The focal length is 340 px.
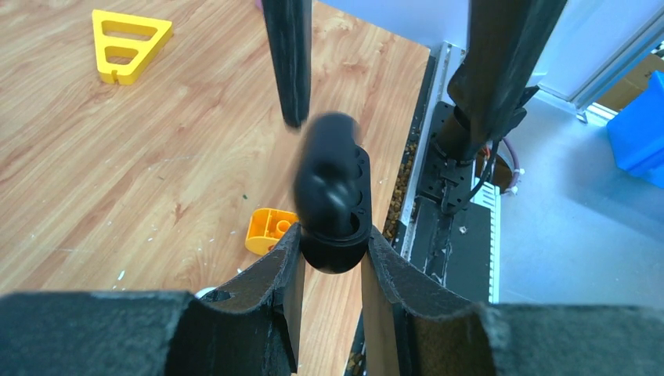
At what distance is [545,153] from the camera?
0.554 m

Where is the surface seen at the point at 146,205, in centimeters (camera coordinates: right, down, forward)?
(-18.8, 1.4, 32.9)

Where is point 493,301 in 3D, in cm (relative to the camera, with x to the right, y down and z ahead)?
(17.0, 12.0, 36.8)

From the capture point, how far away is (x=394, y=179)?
0.434 meters

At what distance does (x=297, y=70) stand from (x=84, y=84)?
1.410 feet

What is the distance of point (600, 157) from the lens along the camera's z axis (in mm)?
587

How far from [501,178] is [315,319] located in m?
0.343

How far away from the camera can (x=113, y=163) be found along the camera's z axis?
345 mm

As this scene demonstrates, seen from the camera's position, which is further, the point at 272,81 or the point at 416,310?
the point at 272,81

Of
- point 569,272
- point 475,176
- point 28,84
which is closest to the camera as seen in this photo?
point 28,84

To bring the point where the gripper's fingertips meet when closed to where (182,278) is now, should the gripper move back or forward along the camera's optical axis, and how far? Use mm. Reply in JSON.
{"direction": "forward", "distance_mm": 152}

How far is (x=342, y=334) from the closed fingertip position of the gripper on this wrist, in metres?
0.197

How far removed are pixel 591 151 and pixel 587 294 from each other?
0.307m

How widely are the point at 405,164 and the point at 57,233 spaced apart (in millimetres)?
386

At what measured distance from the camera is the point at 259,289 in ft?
0.261

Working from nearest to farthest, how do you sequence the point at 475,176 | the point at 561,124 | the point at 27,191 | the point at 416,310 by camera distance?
the point at 416,310, the point at 27,191, the point at 475,176, the point at 561,124

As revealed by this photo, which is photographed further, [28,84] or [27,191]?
[28,84]

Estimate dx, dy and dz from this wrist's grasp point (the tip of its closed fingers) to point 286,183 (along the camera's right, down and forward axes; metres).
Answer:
(-0.058, -0.026, 0.238)

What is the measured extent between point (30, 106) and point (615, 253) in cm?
73.7

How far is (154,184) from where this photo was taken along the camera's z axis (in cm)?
34.4

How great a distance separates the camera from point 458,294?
0.362 metres

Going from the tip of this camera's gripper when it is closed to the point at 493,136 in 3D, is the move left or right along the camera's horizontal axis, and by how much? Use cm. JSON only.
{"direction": "right", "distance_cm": 4.5}

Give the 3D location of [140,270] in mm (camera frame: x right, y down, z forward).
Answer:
(-174, 70, 295)

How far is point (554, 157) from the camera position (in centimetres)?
55.5

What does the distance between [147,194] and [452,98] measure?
0.355 meters

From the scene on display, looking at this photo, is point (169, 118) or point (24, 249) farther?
point (169, 118)

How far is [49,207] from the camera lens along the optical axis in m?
0.304
